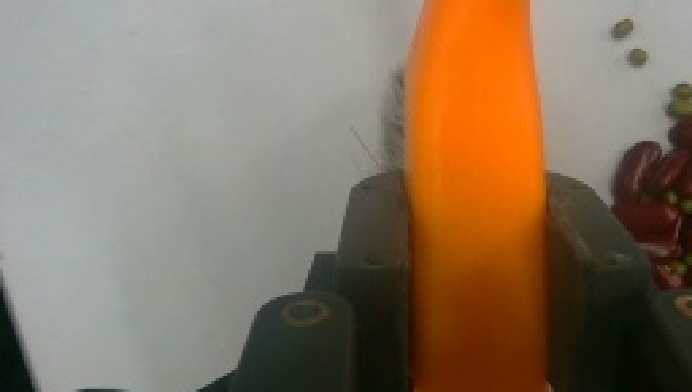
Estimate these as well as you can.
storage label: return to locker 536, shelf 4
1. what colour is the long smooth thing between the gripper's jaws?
it's bright orange.
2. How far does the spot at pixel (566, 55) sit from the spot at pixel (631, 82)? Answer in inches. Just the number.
0.7
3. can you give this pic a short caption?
gripper with a brush beside some beans
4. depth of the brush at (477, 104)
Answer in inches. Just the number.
3.0
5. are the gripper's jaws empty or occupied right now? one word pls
occupied
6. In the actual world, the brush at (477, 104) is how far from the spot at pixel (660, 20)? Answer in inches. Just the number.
4.3
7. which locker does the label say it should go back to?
locker 536
